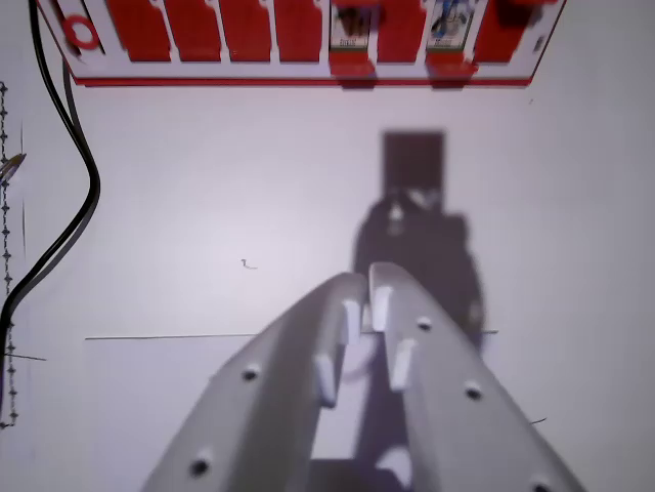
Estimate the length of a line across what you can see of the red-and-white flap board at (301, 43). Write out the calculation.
Physical size ≈ 30.7 cm
Edges: (57, 43), (547, 43)
Size in pixels = 547 − 57 = 490 px
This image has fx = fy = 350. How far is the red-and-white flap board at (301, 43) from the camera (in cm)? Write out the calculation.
Depth = focal length × physical size / size in pixels = 350 × 30.7 / 490 = 21.9 cm
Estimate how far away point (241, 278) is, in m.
0.253
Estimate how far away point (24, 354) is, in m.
0.248
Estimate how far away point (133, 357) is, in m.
0.252
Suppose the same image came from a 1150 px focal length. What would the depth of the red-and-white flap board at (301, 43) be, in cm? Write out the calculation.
Depth = focal length × physical size / size in pixels = 1150 × 30.7 / 490 = 72.1 cm
